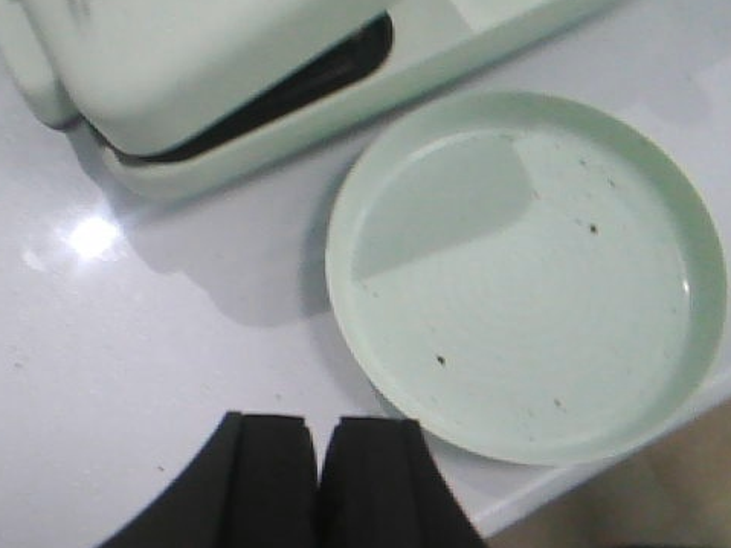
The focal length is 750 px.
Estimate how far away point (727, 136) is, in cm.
39.4
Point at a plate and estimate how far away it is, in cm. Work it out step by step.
Location: (527, 269)
Opposite edges: (327, 278), (725, 278)
Size in pixels = 725 − 327 = 398 px
Actual size ≈ 18.5 cm
Distance from the camera = focal length × actual size ÷ size in pixels = 750 × 18.5 ÷ 398 = 34.9 cm
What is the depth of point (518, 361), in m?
0.351
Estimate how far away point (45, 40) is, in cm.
30.8
